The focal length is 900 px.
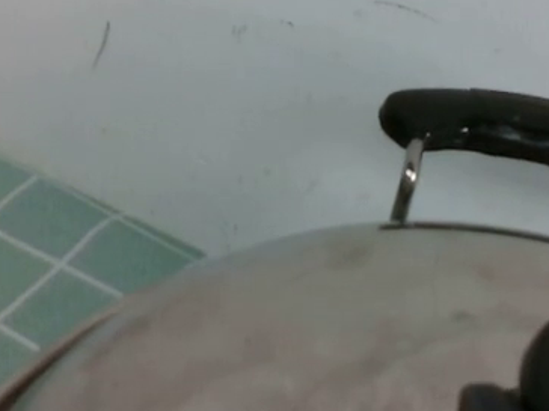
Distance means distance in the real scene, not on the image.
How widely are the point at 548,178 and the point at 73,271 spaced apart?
0.715 ft

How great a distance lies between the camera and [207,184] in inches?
16.34

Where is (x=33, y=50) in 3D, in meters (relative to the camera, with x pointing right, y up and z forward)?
(-0.114, 0.074, 0.436)

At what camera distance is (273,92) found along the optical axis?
1.197 feet

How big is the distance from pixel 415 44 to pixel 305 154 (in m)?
0.076

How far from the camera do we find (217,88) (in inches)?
14.91

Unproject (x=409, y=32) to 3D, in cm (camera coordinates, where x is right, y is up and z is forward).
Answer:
(4.7, 6.1, 31.7)

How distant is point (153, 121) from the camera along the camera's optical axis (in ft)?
1.349

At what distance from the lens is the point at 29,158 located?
489 mm

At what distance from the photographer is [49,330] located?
1.290 ft

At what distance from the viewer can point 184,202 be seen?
0.430m

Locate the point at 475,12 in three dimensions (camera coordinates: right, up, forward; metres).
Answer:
(0.067, 0.064, 0.300)

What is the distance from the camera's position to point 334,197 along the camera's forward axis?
0.381 m

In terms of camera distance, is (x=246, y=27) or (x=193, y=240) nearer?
(x=246, y=27)

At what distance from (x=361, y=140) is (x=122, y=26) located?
11.5cm

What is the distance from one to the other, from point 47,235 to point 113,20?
4.53 inches

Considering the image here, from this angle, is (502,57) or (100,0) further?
(100,0)

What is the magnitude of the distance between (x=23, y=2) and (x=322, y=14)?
159 millimetres

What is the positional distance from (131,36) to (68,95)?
0.064 m

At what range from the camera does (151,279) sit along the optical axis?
423 mm
